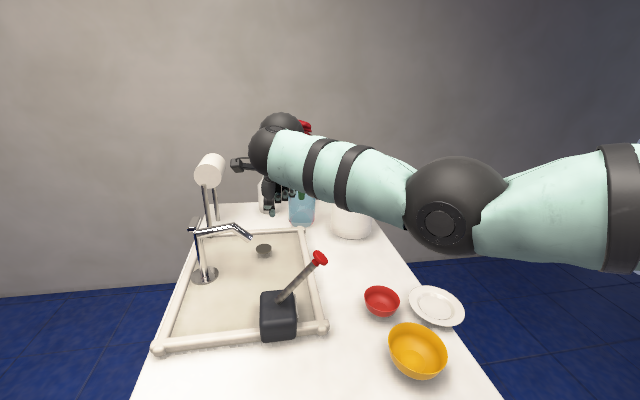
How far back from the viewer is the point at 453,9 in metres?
1.688

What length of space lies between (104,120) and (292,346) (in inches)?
66.64

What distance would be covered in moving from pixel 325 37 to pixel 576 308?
265.3cm

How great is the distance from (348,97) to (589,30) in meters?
1.735

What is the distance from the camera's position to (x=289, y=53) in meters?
1.632

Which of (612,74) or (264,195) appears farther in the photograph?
(612,74)

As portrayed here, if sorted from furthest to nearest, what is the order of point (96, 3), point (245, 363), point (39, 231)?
point (39, 231) → point (96, 3) → point (245, 363)

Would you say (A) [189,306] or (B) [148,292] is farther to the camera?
(B) [148,292]

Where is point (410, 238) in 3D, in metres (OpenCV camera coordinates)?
(0.785, 0.334, 2.400)

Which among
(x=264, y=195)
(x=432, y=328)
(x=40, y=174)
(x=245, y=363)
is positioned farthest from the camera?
(x=40, y=174)

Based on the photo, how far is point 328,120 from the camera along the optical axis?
1.840m

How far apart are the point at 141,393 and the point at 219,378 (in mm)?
168

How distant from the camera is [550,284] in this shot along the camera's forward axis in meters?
2.332

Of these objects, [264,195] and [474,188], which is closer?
[474,188]

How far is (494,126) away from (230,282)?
214.7cm

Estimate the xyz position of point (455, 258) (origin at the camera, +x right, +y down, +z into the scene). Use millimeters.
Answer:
(1274, 550, 2602)

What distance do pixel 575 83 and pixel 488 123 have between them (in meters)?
0.700

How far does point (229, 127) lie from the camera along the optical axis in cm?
174.8

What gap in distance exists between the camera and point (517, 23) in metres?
1.791

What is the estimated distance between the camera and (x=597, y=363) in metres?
1.694

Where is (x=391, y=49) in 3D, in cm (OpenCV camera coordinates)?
(44.5, -93.7, 172.2)

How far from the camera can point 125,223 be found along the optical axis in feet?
6.210

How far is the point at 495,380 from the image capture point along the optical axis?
5.162ft
